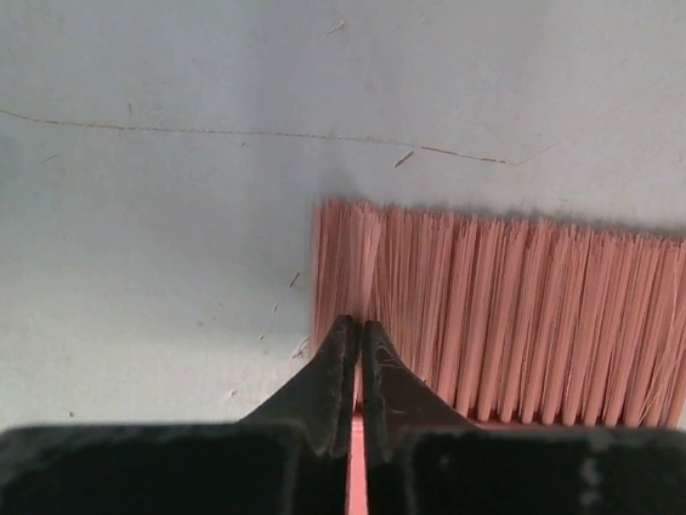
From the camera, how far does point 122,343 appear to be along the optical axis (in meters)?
0.154

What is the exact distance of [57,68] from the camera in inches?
5.37

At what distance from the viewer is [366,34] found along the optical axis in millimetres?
135

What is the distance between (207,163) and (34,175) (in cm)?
4.6

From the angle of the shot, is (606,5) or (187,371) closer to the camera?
(606,5)

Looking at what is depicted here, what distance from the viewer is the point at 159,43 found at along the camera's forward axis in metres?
0.135

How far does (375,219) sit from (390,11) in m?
0.054

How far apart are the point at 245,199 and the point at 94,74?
0.160 ft

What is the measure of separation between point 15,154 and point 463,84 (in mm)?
120

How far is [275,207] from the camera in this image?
0.477 feet

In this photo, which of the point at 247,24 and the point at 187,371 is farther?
the point at 187,371

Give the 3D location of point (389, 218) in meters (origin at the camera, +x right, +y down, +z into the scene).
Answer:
(0.013, -0.011, 0.146)

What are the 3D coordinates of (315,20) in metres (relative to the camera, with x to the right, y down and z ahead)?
(-0.007, -0.060, 0.134)

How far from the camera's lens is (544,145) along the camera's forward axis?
0.468 ft

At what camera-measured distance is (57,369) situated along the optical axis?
0.156 meters

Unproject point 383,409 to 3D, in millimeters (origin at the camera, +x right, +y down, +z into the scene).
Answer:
(6, 24, 82)

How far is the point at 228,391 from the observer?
0.158 m

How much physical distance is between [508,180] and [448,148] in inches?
0.76

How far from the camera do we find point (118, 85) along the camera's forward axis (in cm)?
13.7
